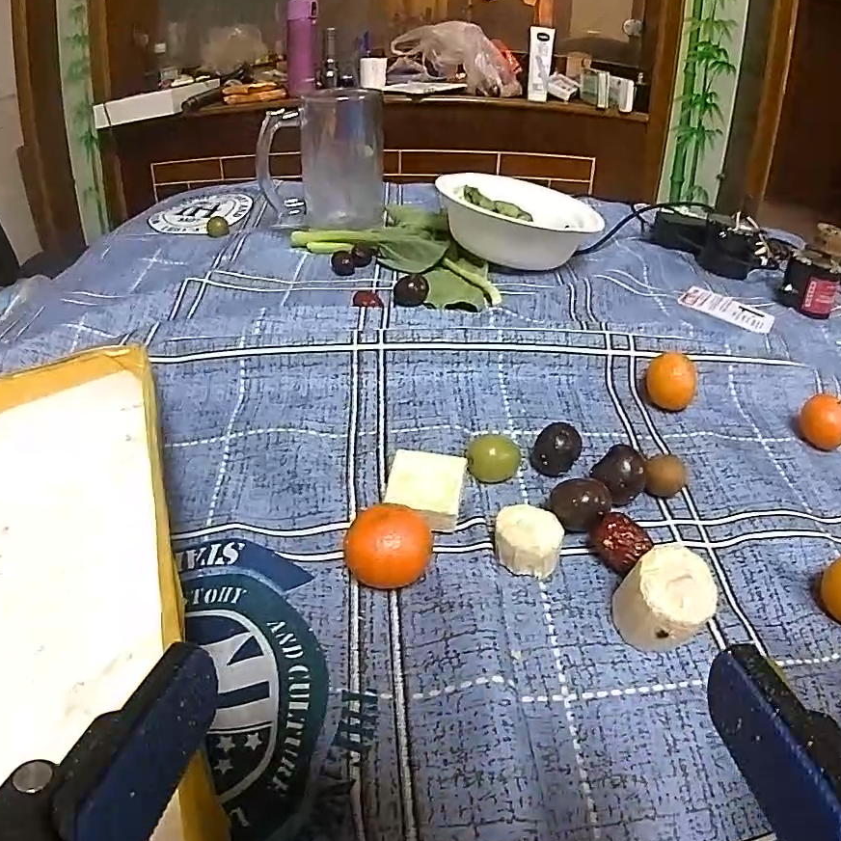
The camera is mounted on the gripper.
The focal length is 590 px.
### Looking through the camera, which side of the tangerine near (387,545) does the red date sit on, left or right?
right

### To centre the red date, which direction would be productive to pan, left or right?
right

